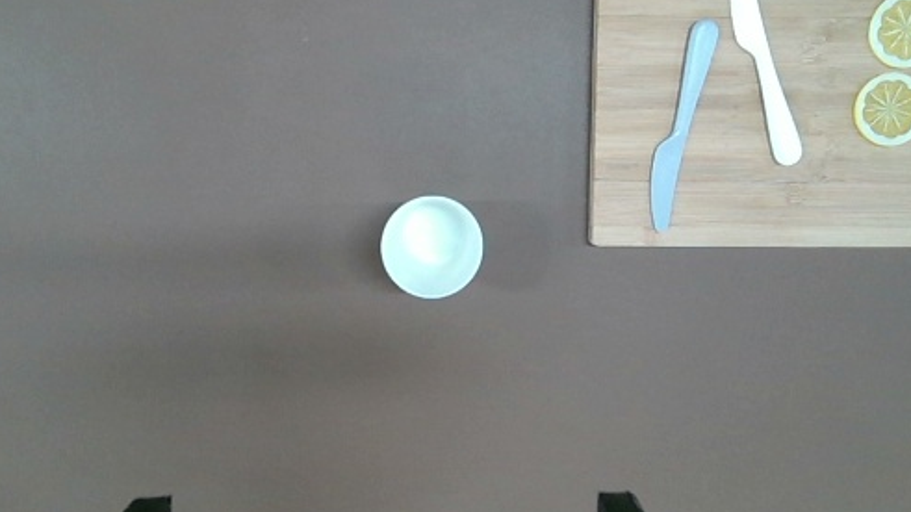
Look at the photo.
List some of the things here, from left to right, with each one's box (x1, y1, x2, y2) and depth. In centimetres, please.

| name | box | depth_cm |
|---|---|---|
| white cup | [380, 197, 482, 299] | 58.4 |
| light blue knife | [651, 19, 720, 232] | 57.4 |

